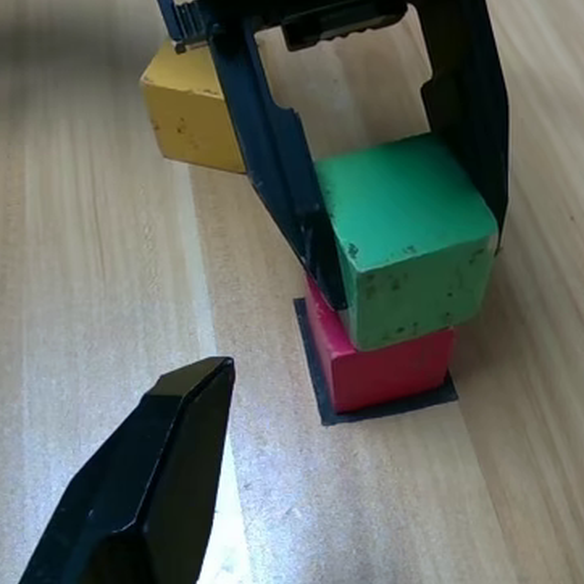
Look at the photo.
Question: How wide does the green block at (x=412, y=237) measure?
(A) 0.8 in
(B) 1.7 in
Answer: B

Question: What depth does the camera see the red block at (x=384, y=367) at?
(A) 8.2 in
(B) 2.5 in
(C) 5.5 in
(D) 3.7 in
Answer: A

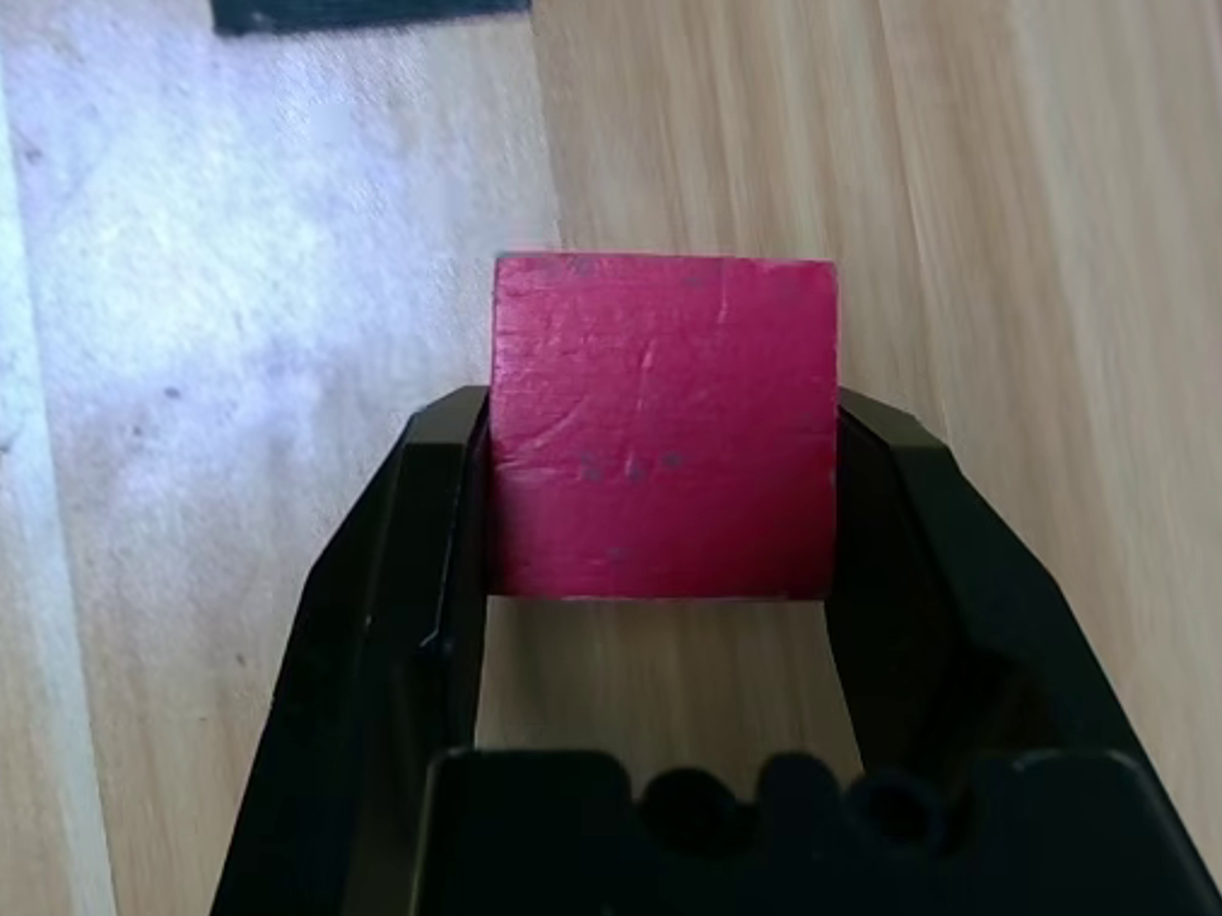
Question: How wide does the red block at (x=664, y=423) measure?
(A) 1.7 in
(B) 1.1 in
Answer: A

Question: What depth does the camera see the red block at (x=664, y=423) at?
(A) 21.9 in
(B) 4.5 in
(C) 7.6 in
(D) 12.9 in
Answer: B

